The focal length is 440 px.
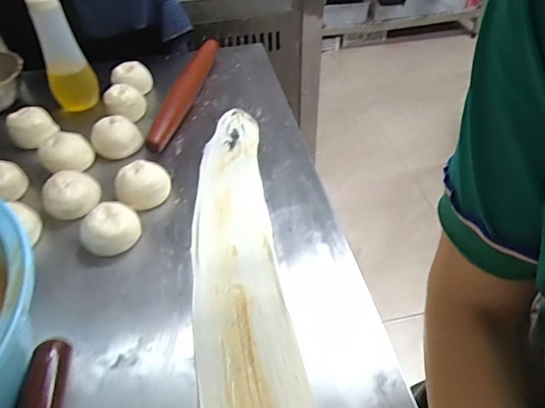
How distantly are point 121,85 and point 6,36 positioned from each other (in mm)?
328

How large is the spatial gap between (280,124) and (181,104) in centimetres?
19.1

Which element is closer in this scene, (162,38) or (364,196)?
(162,38)

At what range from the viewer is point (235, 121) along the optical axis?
30.35 inches

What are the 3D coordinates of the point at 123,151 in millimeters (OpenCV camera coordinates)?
(-245, -86, 714)

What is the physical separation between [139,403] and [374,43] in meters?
2.718

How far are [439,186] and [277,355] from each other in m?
1.608

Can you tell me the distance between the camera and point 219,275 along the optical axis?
54.5 centimetres

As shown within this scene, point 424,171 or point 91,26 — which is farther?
point 424,171

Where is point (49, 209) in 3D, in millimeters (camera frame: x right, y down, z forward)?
(-311, 7, 608)

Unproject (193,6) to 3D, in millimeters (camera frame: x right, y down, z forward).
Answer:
(-179, -446, 984)

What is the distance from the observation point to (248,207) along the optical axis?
0.619 metres

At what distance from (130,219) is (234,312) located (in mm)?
194

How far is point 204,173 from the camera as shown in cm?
67.4

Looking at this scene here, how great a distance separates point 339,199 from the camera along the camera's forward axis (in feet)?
5.963

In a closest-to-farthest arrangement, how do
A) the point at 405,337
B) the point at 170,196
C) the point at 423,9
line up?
the point at 170,196 → the point at 405,337 → the point at 423,9

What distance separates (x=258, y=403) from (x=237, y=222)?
23.9 centimetres

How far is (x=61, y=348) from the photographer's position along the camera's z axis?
46.4 cm

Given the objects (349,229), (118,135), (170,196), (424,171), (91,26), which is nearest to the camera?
(170,196)

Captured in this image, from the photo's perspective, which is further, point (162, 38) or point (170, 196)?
point (162, 38)

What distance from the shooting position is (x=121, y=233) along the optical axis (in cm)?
55.8

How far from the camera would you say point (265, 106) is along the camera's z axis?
0.805 m

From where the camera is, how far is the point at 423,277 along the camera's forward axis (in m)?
1.556
